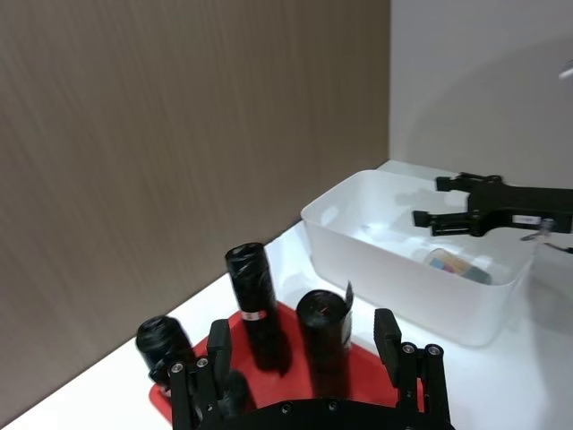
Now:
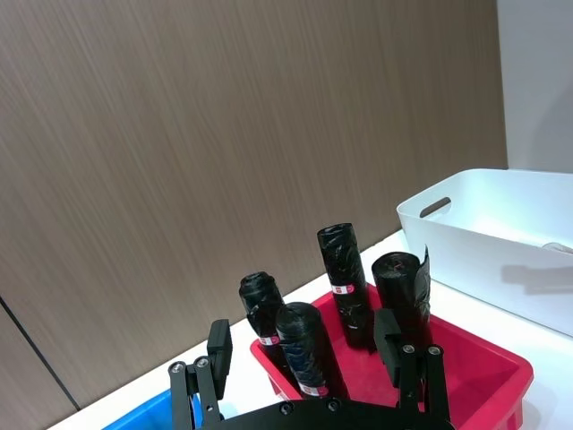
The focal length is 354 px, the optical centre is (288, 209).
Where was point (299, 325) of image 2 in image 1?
[225, 402]
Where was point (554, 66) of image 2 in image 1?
[434, 74]
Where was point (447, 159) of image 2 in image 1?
[340, 153]
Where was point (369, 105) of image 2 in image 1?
[272, 96]
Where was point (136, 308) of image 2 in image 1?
out of view
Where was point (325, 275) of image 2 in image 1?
[223, 281]
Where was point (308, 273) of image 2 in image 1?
[204, 278]
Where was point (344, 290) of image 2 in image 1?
[255, 317]
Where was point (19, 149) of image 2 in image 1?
out of view
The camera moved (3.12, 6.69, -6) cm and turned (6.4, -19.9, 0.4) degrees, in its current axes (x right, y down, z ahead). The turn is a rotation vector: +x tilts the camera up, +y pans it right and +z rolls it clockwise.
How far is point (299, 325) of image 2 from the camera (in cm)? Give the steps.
In image 1: (225, 402)
Lens distortion: small
With the camera's turn undone = (225, 402) rotated by (-6.4, 19.9, -0.4) degrees = (351, 457)
Disparity in y = 457 - 325 = 132 px
Pixels from centre = 457 - 209 = 248 px
Depth = (focal length * move down - pixels from centre * move ahead) / disparity = (354 * 6.69 - 248 * (-6)) / 132 = (2368.26 - (-1488)) / 132 = 3856.26 / 132 = 29.2 cm
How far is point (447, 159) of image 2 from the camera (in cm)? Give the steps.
In image 1: (340, 153)
Lens distortion: small
With the camera's turn undone = (340, 153) rotated by (-6.4, 19.9, -0.4) degrees = (476, 188)
Disparity in x = 476 - 447 = 29 px
Pixels from centre = 476 - 288 = 188 px
Depth = (focal length * move right - pixels from centre * move ahead) / disparity = (354 * 3.12 - 188 * (-6)) / 29 = (1104.48 - (-1128)) / 29 = 2232.48 / 29 = 77.0 cm
